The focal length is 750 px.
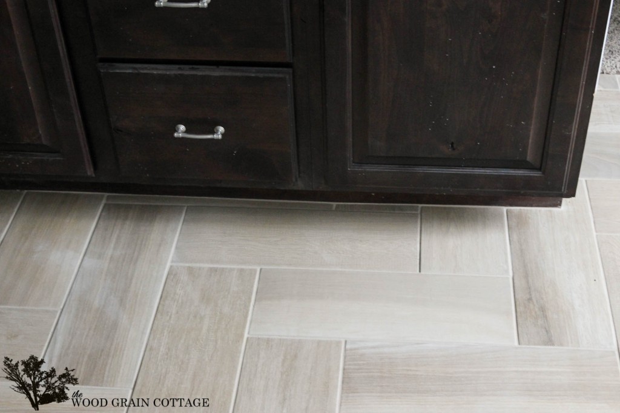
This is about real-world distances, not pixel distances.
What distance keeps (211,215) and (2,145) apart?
434 mm

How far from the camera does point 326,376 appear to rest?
1249mm

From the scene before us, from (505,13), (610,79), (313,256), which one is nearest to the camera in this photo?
(505,13)

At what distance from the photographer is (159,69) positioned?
133 cm

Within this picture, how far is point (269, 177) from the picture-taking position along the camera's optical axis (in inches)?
56.9

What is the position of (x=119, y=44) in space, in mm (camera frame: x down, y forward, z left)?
(-284, 1310, 334)

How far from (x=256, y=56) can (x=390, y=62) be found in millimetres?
233

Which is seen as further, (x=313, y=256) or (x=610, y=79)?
(x=610, y=79)

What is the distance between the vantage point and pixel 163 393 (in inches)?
48.4

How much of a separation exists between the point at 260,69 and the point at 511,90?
442mm

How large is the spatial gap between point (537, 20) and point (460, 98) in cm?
19

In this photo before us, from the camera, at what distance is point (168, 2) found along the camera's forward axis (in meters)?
1.25

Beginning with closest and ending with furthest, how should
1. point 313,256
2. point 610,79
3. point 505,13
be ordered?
point 505,13 < point 313,256 < point 610,79

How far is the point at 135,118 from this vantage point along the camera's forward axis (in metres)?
1.39

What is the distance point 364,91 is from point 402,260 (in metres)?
0.35

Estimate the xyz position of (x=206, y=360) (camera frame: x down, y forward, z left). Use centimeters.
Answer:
(26, 128, 18)

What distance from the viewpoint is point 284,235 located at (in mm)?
1526

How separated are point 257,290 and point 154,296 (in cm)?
19

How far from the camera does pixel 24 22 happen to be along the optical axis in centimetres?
130

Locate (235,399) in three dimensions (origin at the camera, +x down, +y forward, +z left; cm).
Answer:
(32, 122, 12)

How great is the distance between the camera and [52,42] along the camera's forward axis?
1.32 metres

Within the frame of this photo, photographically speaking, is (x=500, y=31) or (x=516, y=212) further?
(x=516, y=212)

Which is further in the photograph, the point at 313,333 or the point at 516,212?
the point at 516,212
